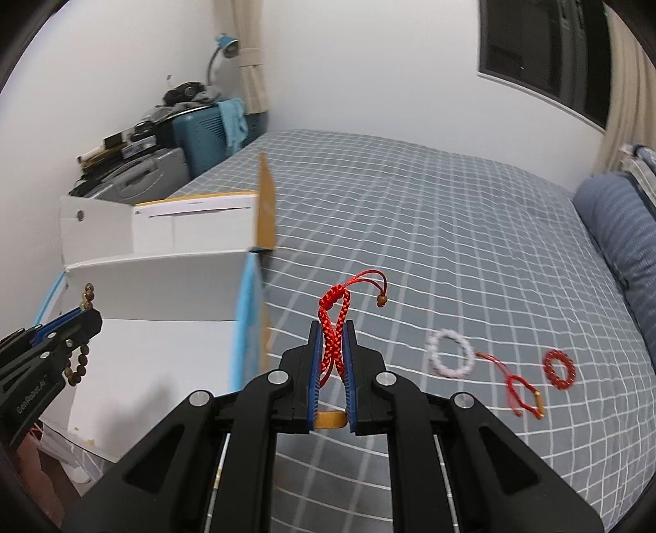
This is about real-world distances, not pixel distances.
distance between the spot at [291, 199] and the spot at [437, 149]:
0.693 m
farther item, the spot at [180, 203] vs the spot at [291, 199]:
the spot at [291, 199]
camera range to the spot at [437, 348]:
0.302 m
the spot at [153, 389] depth estimate:
0.231 m
camera proximity the spot at [402, 242] vs the spot at [437, 149]:
the spot at [402, 242]
viewer distance to the spot at [231, 263]:
0.265 m
